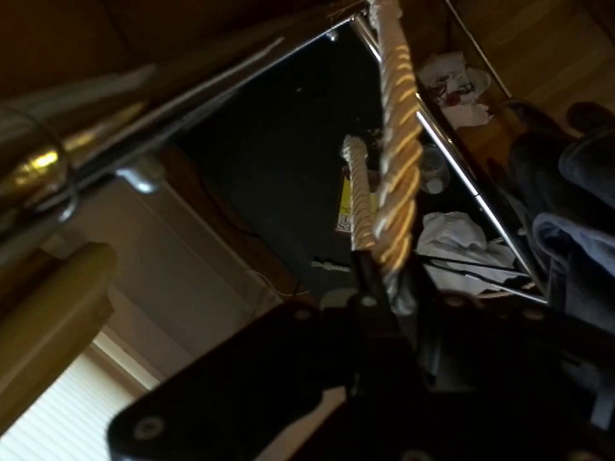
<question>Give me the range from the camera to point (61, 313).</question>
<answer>881 millimeters from the camera.</answer>
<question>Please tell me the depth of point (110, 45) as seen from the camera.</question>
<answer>Around 1048 millimeters.</answer>
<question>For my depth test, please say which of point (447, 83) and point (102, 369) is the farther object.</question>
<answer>Farther: point (447, 83)</answer>
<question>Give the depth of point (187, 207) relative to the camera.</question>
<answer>It's about 1751 millimeters away.</answer>
